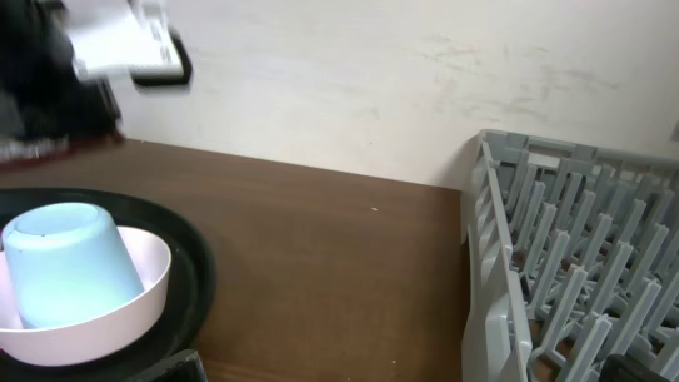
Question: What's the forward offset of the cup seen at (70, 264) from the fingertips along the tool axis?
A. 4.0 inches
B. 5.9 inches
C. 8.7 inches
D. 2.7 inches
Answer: B

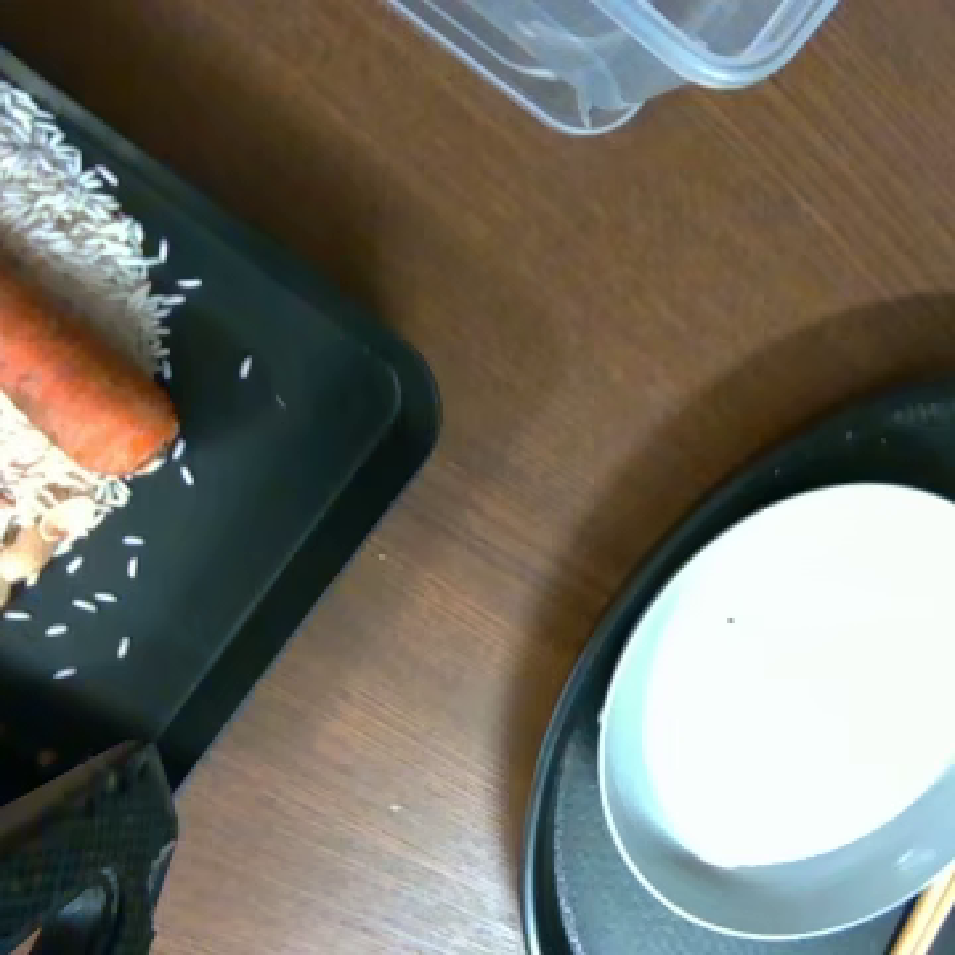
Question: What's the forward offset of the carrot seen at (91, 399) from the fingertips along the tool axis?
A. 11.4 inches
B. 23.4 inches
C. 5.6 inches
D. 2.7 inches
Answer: C

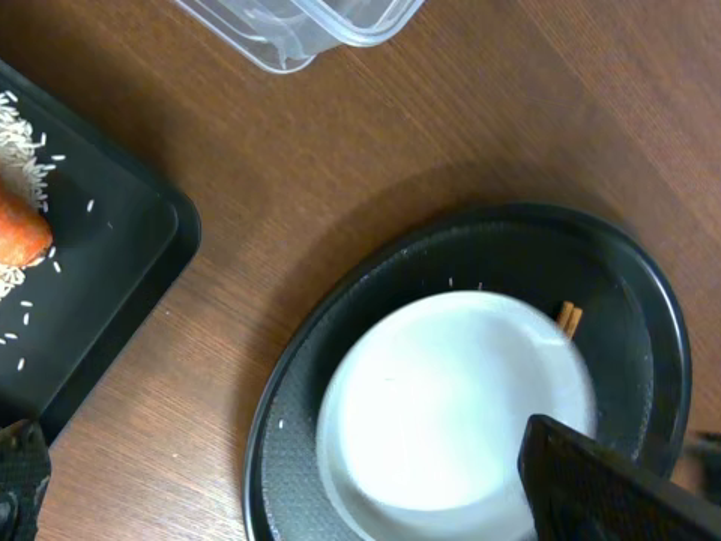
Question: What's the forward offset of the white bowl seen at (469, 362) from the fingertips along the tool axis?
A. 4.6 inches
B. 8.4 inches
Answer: B

